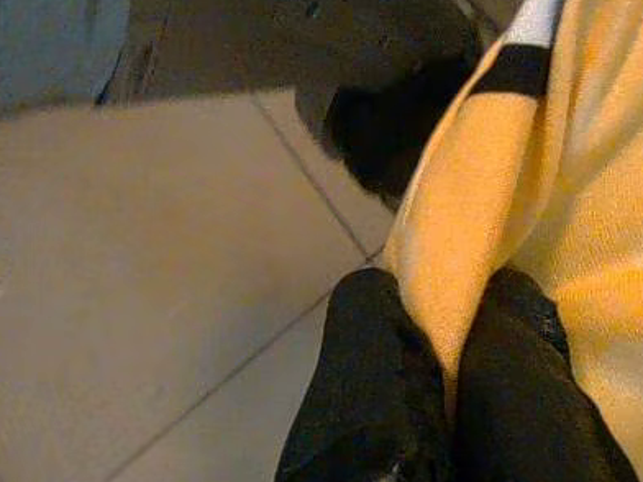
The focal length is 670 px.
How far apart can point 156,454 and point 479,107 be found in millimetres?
785

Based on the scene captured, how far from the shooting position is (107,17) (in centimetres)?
18.4

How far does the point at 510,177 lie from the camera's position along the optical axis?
0.07m

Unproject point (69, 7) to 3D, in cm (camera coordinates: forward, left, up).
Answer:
(17.8, 6.5, 6.0)

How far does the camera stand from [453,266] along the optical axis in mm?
74

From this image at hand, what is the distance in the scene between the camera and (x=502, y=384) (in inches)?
2.55

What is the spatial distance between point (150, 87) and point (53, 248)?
2.435 ft

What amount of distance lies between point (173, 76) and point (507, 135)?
6.42 inches

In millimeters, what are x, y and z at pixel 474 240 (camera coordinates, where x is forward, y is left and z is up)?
(74, -17, 0)

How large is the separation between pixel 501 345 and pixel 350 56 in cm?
20.5

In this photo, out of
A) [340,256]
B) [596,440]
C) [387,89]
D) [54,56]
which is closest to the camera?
[596,440]

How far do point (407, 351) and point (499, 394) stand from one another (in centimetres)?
1.0

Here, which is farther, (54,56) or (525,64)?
(54,56)

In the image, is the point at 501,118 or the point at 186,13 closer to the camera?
the point at 501,118

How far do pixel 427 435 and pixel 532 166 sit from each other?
3.9 cm

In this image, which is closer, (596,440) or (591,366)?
(596,440)

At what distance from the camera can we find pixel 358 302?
0.255ft

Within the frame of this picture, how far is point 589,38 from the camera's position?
0.260 feet

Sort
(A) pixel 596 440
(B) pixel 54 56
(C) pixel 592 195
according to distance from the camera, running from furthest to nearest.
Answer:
(B) pixel 54 56, (C) pixel 592 195, (A) pixel 596 440

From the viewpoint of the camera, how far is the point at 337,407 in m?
0.07

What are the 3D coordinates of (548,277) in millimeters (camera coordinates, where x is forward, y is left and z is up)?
(93, -32, -5)

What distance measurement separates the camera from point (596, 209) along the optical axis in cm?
8.7

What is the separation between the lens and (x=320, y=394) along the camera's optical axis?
6.8 cm
